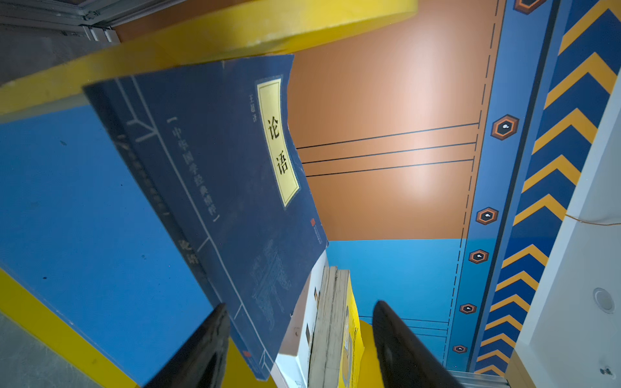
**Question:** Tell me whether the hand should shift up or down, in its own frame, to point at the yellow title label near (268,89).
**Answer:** You'd move up.

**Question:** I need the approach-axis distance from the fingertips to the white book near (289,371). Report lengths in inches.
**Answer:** Something like 2.1 in.

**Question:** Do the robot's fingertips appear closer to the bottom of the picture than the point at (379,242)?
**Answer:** Yep.

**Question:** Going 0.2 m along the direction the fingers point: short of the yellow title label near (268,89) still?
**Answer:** nope

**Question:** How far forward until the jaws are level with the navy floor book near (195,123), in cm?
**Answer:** Around 3.9 cm forward.

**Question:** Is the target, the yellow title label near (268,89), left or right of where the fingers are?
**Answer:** Left!

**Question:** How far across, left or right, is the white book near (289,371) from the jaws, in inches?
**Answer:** 0.4 in to the left or so.

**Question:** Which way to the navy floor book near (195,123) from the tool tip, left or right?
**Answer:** Left for the navy floor book near (195,123).

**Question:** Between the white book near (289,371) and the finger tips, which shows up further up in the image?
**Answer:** The finger tips are further up in the image.

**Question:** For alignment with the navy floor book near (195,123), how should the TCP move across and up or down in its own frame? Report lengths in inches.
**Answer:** You'd move 1.8 in to the left and 2.7 in up.

